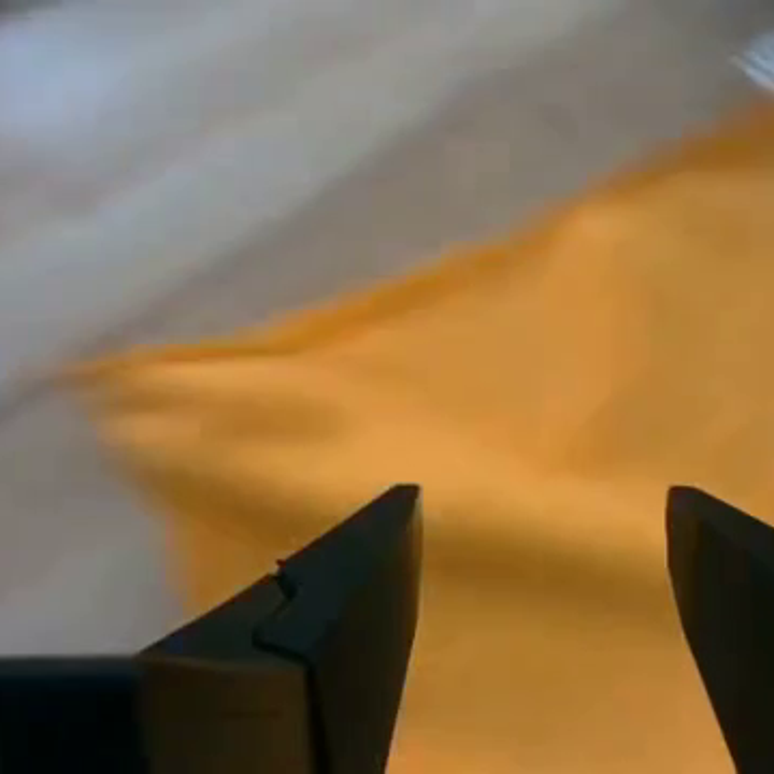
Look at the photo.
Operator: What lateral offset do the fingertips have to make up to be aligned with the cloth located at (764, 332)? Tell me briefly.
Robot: Close to 0.083 metres right.
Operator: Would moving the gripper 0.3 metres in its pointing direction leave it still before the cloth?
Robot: No.
